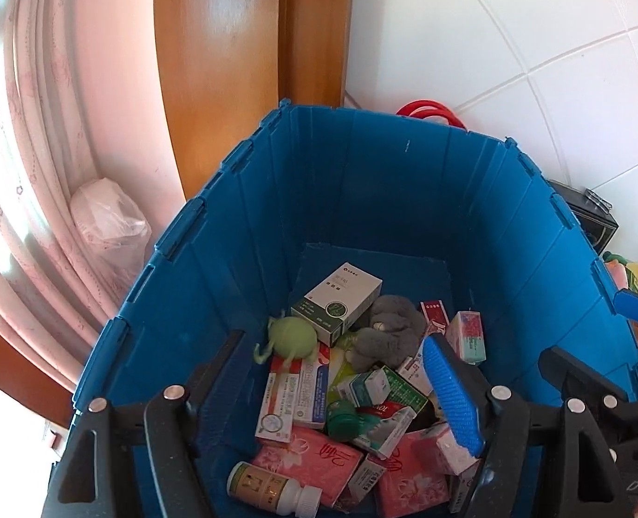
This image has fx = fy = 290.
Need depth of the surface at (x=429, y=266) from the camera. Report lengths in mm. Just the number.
574

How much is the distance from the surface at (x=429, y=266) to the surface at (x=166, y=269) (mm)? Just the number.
525

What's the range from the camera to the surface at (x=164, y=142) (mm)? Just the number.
792

